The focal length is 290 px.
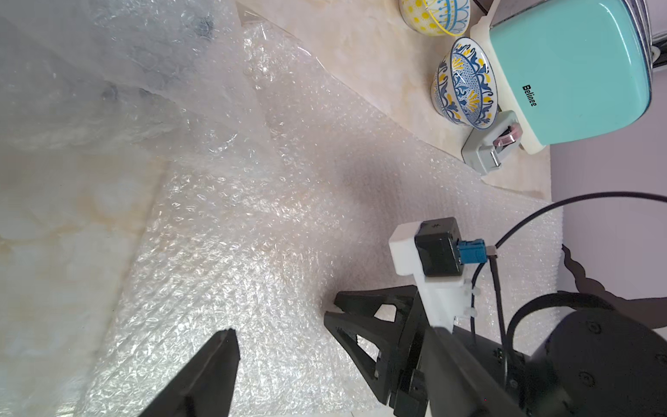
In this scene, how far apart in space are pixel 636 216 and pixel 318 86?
2.358 ft

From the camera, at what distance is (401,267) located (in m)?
0.216

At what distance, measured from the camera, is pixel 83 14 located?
111mm

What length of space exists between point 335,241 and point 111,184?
193 millimetres

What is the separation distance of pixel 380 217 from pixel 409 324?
0.128 meters

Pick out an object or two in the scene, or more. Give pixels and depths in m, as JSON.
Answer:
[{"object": "toaster", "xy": [569, 69], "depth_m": 0.433}, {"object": "table", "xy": [1, 258], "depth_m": 0.162}, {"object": "dispenser", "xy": [489, 146], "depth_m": 0.435}]

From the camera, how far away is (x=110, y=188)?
0.191 metres

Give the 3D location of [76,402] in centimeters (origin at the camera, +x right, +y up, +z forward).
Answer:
(-15.7, -11.0, 18.1)

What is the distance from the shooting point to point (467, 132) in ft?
1.531

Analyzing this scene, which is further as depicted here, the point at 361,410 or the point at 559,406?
the point at 361,410

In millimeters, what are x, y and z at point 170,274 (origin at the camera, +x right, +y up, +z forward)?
(-119, -45, 212)

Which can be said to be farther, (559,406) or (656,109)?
(656,109)

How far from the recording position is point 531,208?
23.14 inches

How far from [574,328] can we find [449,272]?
67 millimetres

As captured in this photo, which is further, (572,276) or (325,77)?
(572,276)

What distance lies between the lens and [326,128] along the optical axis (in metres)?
0.299

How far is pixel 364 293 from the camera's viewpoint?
11.27 inches

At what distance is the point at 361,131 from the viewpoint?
32.8 cm
